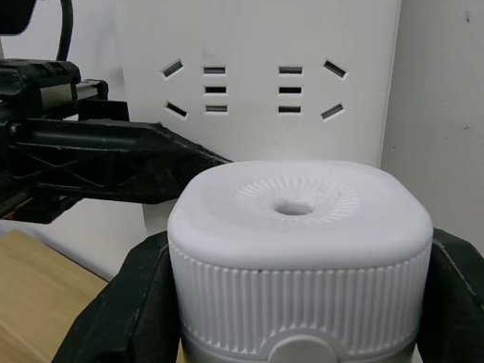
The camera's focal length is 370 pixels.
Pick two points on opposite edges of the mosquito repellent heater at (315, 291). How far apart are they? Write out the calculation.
Physical span ≈ 4.9 cm
Endpoints: (176, 291), (424, 291)
Span in the image = 424 − 176 = 248 px
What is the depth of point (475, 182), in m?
0.153
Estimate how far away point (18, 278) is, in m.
0.438
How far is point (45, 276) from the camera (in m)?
0.438
